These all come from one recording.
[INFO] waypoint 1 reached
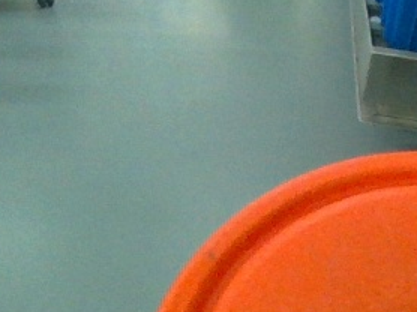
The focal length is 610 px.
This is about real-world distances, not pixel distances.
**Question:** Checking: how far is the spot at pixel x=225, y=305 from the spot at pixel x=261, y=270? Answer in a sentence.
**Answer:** That's roughly 0.3 inches.

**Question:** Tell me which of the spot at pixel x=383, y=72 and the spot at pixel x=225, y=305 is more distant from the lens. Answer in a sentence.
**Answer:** The spot at pixel x=383, y=72 is more distant.

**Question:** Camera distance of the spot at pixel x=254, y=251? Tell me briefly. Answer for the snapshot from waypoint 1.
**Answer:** 3.4 inches from the camera.

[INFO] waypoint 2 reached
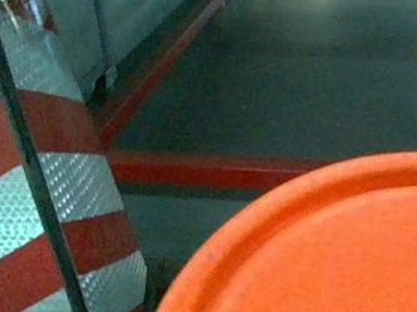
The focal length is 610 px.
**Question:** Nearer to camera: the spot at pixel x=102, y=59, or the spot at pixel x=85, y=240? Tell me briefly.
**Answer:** Should be the spot at pixel x=85, y=240.

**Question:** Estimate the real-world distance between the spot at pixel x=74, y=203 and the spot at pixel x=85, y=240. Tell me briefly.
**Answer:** Around 1.7 inches, point to point.

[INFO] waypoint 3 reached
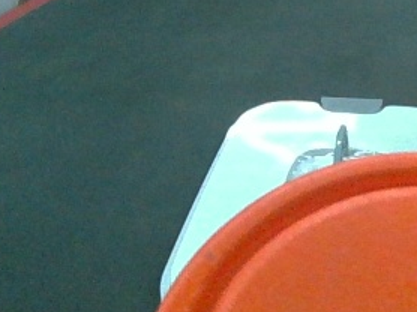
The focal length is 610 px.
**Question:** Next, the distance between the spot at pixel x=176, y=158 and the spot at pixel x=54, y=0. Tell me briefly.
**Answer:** Estimated: 24.9 inches.

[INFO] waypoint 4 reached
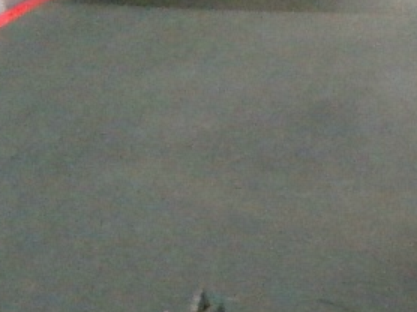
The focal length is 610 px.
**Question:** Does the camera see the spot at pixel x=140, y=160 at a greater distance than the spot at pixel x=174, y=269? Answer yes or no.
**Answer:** Yes.

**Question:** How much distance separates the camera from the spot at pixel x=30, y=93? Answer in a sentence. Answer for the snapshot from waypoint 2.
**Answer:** I'd estimate 22.6 inches.

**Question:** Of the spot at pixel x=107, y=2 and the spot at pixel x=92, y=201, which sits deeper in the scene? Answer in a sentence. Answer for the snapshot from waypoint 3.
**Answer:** I'd go with the spot at pixel x=107, y=2.

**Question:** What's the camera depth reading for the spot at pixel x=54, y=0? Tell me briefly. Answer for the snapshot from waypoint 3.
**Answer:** Approximately 44.3 inches.

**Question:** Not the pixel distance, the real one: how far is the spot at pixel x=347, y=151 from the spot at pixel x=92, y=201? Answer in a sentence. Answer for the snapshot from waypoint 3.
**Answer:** The distance is about 8.8 inches.

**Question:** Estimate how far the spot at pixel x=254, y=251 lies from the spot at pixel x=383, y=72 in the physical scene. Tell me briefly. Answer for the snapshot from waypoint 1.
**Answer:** 29.4 inches

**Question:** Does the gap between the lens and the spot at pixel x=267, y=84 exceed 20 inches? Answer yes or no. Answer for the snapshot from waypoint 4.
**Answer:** Yes.

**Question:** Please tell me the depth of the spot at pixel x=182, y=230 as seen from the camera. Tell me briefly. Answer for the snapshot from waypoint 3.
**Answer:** Somewhere near 18.6 inches.

